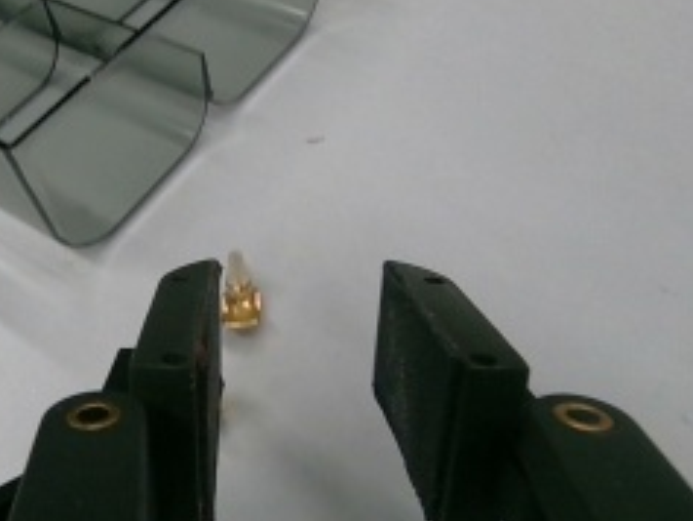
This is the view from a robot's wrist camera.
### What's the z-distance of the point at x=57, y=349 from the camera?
Around 14.5 cm.

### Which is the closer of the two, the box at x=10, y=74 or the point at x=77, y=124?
The point at x=77, y=124.

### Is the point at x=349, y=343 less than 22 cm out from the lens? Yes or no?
Yes.

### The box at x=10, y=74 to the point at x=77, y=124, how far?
Around 8.6 cm.

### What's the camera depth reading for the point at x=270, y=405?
Around 13.9 cm.

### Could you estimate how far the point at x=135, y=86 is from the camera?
Around 14.6 cm.

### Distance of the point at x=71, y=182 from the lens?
Around 14.0 cm.

